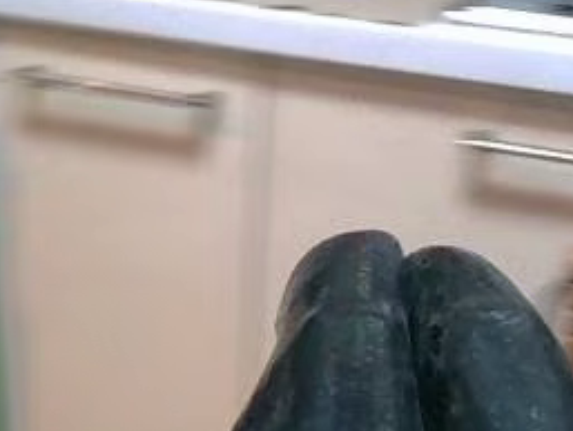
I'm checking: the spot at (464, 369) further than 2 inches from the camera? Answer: Yes.
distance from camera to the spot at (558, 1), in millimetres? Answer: Roughly 795 millimetres.
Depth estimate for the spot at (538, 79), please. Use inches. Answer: About 27.4 inches from the camera.
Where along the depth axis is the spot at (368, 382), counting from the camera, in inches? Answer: The depth is 2.7 inches.
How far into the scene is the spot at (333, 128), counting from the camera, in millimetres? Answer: The camera is 785 millimetres from the spot at (333, 128).
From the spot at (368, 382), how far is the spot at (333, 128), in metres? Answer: approx 0.724 metres
